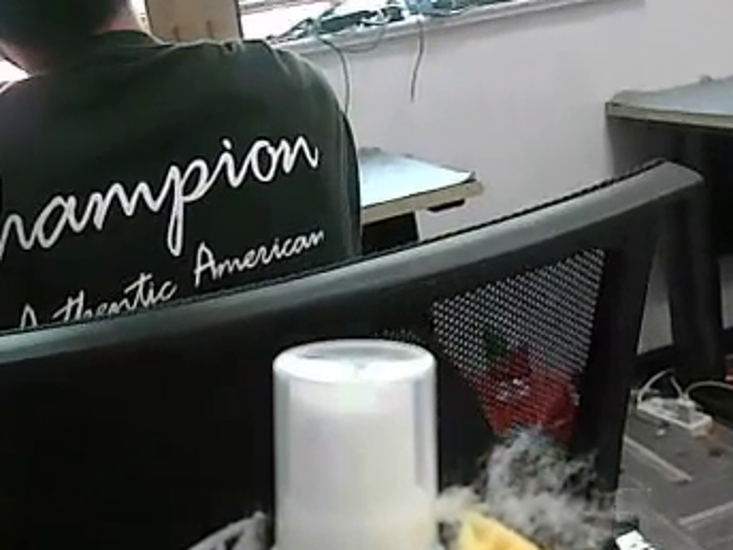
Give me the depth of the point at <672, 18>. Tell me briefly. -> About 2.17 metres from the camera.
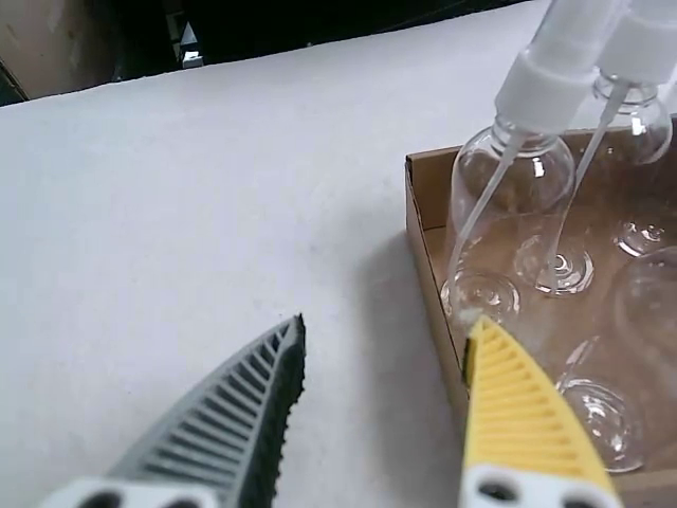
Give me the depth of the point at <4, 258>. Tell me briefly. -> About 0.29 metres from the camera.
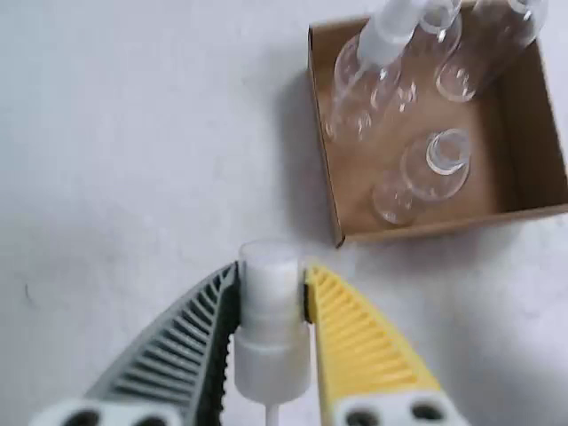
Give me the depth of the point at <48, 109>. Tell me briefly. -> About 0.35 metres from the camera.
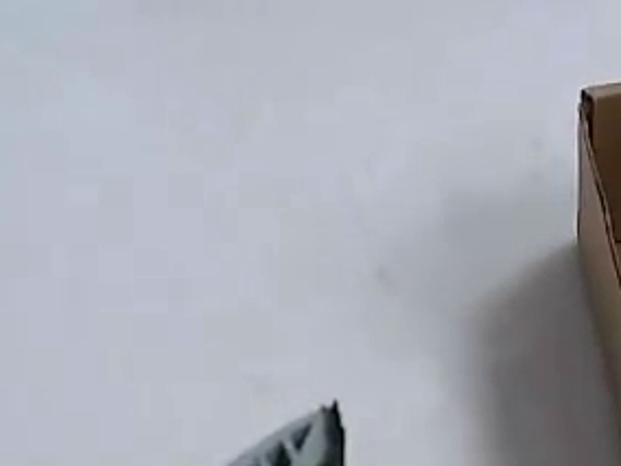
Give me the depth of the point at <208, 176>. Tell me briefly. -> About 0.31 metres from the camera.
